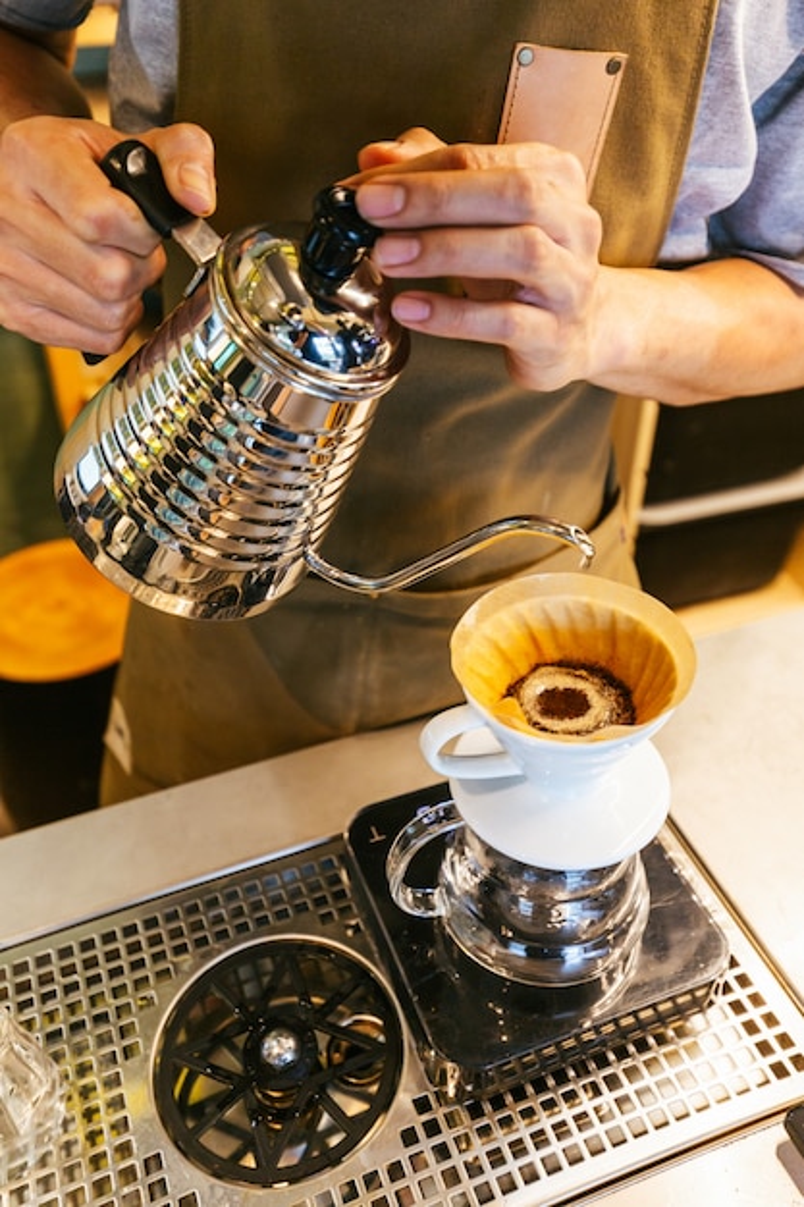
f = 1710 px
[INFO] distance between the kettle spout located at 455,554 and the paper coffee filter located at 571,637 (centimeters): 7.6
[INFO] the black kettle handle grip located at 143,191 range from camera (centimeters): 75.4
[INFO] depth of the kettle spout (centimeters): 81.8
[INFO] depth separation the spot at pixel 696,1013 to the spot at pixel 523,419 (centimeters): 16.7
